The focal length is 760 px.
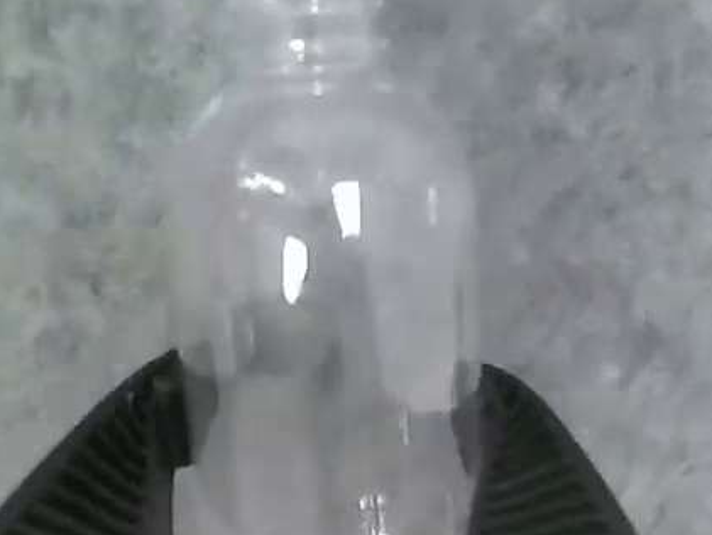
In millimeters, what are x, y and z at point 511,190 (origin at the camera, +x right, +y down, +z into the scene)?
(29, -14, 143)

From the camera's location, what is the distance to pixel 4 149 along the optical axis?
11.4 cm

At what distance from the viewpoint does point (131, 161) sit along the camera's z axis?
0.12 m

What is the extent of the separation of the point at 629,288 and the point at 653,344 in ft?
0.04

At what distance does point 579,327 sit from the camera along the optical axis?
0.15 m

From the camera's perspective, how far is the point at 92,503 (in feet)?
0.30

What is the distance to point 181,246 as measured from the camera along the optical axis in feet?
0.39

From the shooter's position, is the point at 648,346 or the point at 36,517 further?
the point at 648,346

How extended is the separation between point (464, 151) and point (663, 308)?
53mm

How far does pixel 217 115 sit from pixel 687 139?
0.09 m

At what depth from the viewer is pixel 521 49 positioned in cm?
14.0

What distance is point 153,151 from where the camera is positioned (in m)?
0.12

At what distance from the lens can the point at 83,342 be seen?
118mm

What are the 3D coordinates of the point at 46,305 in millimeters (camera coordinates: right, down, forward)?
(-47, 6, 116)

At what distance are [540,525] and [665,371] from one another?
0.233 feet

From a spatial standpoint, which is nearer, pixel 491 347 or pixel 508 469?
pixel 508 469
